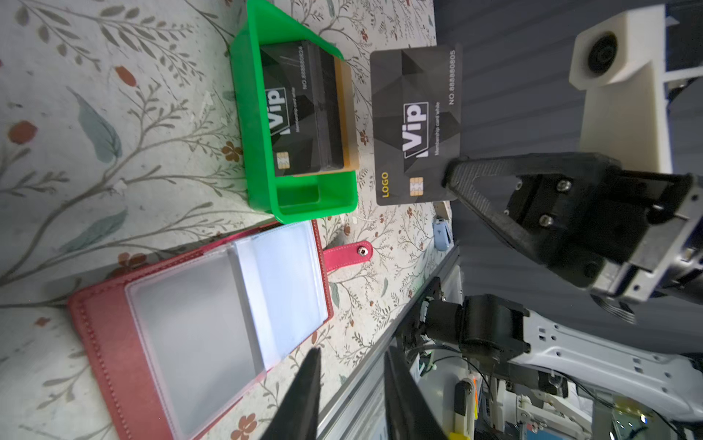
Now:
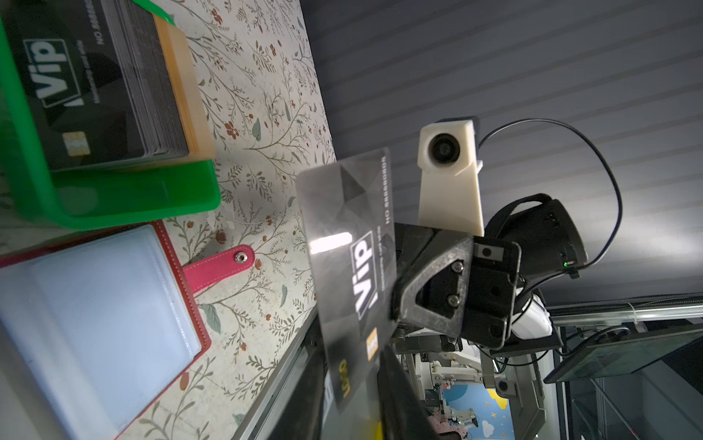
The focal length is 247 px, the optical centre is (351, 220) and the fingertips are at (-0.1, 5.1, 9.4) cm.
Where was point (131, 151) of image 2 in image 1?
[313, 167]
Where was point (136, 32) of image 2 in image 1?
[323, 74]
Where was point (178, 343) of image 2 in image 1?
[315, 308]
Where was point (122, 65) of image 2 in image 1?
[314, 103]
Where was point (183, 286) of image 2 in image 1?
[322, 265]
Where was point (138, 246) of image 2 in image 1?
[302, 232]
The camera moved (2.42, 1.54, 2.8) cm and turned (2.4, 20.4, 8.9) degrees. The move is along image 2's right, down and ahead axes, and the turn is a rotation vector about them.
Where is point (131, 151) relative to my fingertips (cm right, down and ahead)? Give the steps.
Same point in image 1: (313, 167)
Lens distortion: small
Without the rotation = (313, 167) rotated by (-2.4, -20.4, -8.9) degrees = (206, 186)
Shift in x = 206 - 131 = 75 px
Pixels from centre = 206 - 351 = -145 px
Depth = (focal length · move right - pixels from centre · move ahead) / shift = (247 · 2.42 - (-145) · 2.8) / 75 = (597.74 - (-406)) / 75 = 1003.74 / 75 = 13.4 cm
Right of the camera ≈ -12.0 cm
Down from the camera ≈ -3.5 cm
From the fingertips = (right, down, depth) - fingertips = (-12.0, -3.5, 13.4) - (-0.1, 5.1, 9.4) = (-11.9, -8.6, 4.0) cm
Between the fingers? no
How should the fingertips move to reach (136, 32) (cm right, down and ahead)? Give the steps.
Same point in image 1: (323, 74)
Lens distortion: small
Without the rotation = (323, 74) rotated by (-2.4, -20.4, -8.9) degrees = (203, 84)
Shift in x = 203 - 136 = 67 px
Pixels from centre = 203 - 351 = -148 px
Depth = (focal length · move right - pixels from centre · move ahead) / shift = (247 · 2.42 - (-148) · 2.8) / 67 = (597.74 - (-414.4)) / 67 = 1012.14 / 67 = 15.1 cm
Right of the camera ≈ -13.2 cm
Down from the camera ≈ -10.8 cm
From the fingertips = (right, down, depth) - fingertips = (-13.2, -10.8, 15.1) - (-0.1, 5.1, 9.4) = (-13.1, -15.9, 5.7) cm
Between the fingers? no
